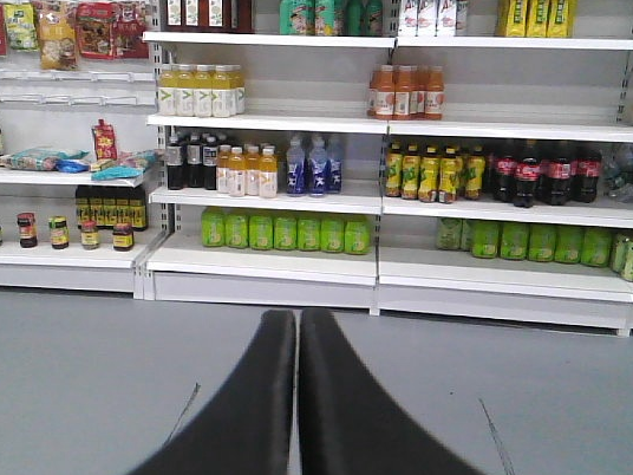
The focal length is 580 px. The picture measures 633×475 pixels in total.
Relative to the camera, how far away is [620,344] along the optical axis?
6.807 ft

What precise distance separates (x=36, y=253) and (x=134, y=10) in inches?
40.42

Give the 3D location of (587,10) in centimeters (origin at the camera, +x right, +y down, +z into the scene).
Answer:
(97.6, -82.3, 212.3)

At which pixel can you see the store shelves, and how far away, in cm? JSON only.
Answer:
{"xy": [273, 260], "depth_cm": 225.3}

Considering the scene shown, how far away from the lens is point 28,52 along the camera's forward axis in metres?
2.320

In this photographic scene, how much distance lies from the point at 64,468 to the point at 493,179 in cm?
167.8

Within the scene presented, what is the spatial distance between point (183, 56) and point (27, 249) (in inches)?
38.75

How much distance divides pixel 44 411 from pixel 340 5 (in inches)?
62.29

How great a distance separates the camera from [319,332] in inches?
4.13

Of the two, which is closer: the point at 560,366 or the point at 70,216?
the point at 560,366

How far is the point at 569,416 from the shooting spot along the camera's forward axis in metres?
1.689

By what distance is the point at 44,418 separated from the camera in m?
1.573

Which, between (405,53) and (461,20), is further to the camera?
(405,53)

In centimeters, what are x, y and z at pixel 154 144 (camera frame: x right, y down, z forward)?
(-69.3, -39.5, 245.0)

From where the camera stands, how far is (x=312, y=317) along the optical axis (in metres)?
0.114

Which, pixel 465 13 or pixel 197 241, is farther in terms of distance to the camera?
pixel 197 241

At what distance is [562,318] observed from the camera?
7.031 ft

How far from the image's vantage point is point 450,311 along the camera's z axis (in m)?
2.167
